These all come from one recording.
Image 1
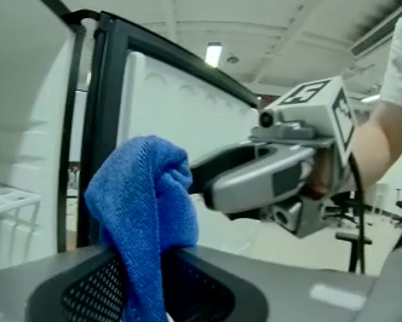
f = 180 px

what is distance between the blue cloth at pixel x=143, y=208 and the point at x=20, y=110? I'd say 0.197 m.
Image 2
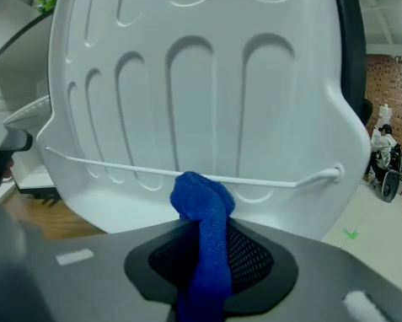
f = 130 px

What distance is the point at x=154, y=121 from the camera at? Depth: 0.105 m.
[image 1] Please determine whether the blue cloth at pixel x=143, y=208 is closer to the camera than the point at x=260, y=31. yes
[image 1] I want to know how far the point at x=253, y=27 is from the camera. The point at x=253, y=27 sits about 2.418 m away.
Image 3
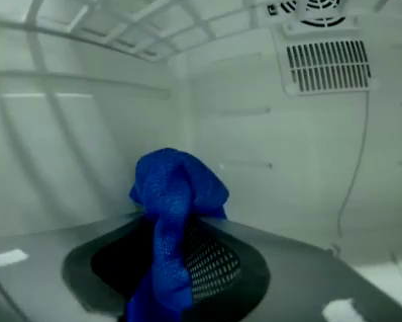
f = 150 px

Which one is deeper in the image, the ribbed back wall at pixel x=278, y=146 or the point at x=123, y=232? I'd go with the ribbed back wall at pixel x=278, y=146.
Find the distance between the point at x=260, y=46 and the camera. 0.133 m.
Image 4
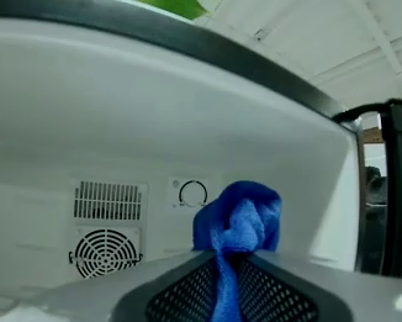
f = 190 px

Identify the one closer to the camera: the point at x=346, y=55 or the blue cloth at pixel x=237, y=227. I'd say the blue cloth at pixel x=237, y=227.
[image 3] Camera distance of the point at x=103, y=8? Close to 0.048 m.
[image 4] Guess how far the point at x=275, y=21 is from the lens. Its depth is about 1.629 m.
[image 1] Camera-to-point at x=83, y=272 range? I'd say 0.058 m.
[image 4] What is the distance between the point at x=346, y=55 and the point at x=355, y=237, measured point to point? roughly 2.846 m
